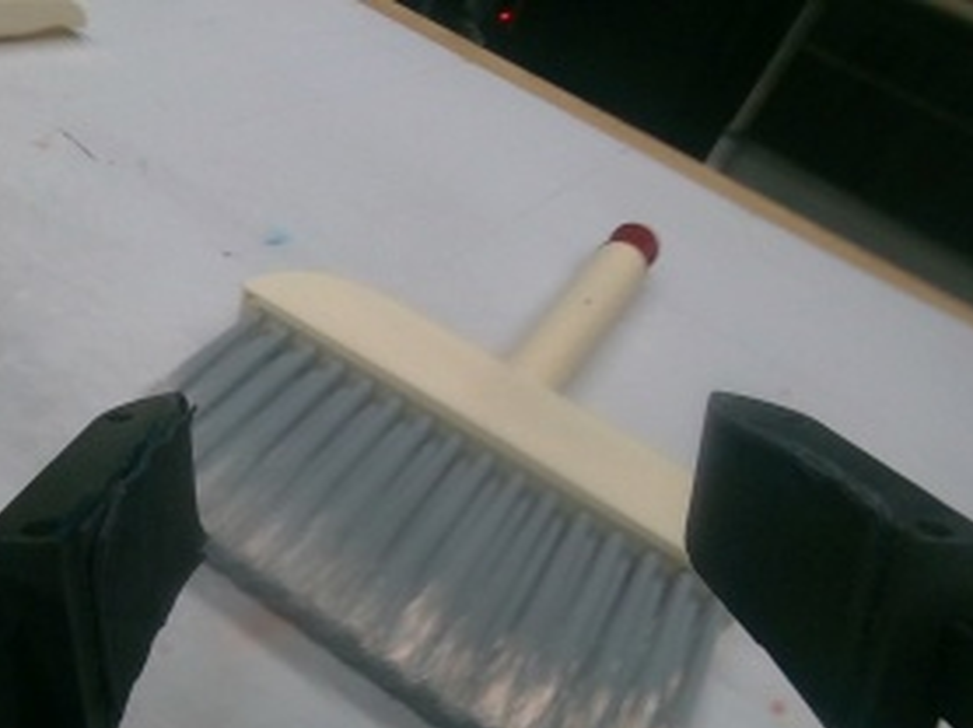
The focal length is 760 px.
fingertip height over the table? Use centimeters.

7.4 cm

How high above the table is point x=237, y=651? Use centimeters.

0.0 cm

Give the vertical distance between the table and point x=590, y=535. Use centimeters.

1.5 cm

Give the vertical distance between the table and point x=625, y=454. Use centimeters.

2.5 cm

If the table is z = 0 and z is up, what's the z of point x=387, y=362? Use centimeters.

2.3 cm

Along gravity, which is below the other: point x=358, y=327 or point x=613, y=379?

Point x=613, y=379

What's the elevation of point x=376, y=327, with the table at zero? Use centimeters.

2.3 cm

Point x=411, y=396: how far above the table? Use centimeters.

2.0 cm

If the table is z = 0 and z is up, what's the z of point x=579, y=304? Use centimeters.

2.1 cm

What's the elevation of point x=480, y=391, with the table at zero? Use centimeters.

2.4 cm

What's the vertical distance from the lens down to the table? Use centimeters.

15.3 cm

